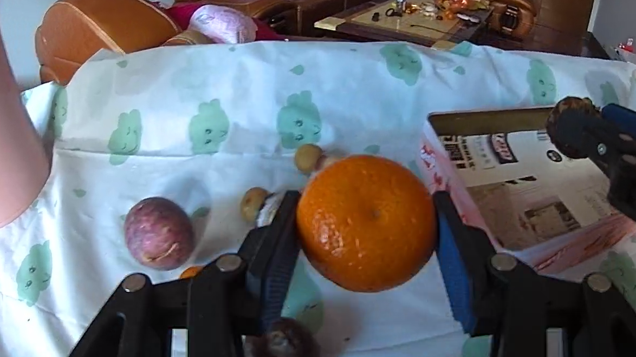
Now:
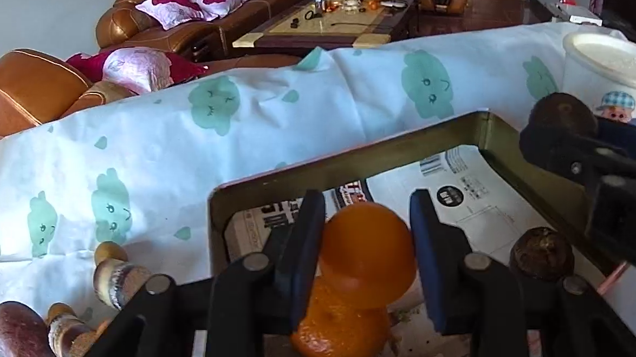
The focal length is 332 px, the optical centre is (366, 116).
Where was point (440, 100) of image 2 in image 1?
[547, 96]
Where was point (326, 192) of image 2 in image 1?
[482, 136]
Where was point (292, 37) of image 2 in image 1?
[372, 29]
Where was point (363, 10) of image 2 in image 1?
[439, 17]
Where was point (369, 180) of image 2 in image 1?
[508, 135]
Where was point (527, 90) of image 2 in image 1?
[601, 101]
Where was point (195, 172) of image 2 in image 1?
[381, 107]
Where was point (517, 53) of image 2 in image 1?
[597, 76]
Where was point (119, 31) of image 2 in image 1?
out of view
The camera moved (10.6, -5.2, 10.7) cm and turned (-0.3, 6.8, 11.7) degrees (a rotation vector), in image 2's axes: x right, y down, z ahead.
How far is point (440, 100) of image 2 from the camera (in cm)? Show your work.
Match in image 1: (547, 96)
Lens distortion: too large to triangulate
Depth by eye ≈ 27.9 cm
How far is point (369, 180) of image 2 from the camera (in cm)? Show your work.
Match in image 1: (508, 135)
Lens distortion: too large to triangulate
Depth by eye ≈ 22.6 cm
